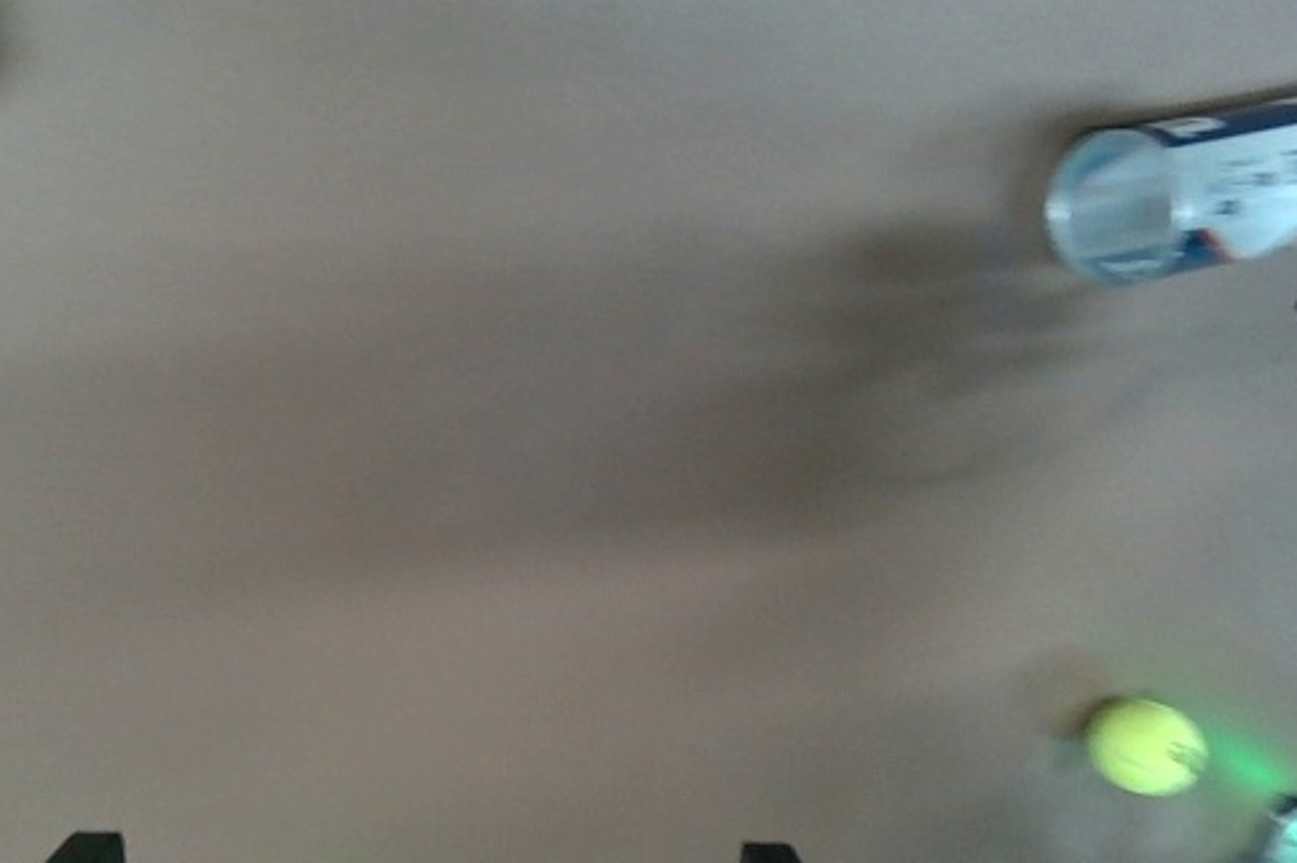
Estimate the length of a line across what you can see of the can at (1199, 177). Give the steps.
Physical size ≈ 7.3 cm
Edges: (1187, 114), (1216, 264)
Apparent size = √((1216 - 1187)² + (264 - 114)²) = 153 px
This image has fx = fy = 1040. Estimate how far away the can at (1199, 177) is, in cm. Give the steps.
Depth = focal length × physical size / apparent size = 1040 × 7.3 / 153 = 49.6 cm
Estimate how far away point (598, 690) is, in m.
0.598
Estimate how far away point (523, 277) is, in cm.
46.5
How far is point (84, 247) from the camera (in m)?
0.401
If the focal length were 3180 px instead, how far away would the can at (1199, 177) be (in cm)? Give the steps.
Depth = focal length × physical size / apparent size = 3180 × 7.3 / 153 = 151.7 cm
